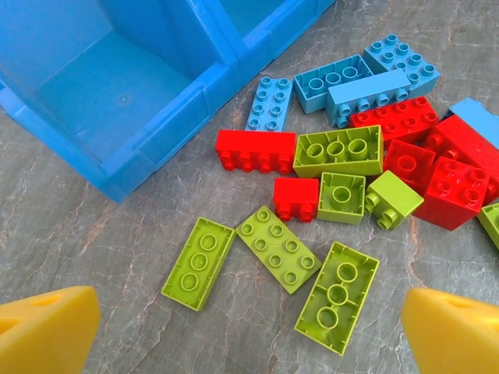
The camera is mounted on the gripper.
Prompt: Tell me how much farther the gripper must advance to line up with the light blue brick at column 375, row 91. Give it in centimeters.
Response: Around 18.9 centimeters forward.

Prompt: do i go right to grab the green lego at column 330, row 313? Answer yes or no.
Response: Yes.

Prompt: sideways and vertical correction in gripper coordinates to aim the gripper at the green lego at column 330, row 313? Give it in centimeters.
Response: Shift 5.2 centimeters right and 8.6 centimeters down.

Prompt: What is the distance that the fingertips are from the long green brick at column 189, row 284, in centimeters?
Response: Approximately 14.5 centimeters.

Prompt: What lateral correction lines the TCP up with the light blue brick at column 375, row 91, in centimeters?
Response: 10.1 centimeters right.

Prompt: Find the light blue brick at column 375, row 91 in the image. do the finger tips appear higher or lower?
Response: The finger tips are lower in the image.

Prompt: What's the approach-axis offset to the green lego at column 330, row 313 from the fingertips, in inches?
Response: Approximately 2.9 inches.

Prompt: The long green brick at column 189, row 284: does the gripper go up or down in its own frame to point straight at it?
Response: It's down in the gripper's frame.

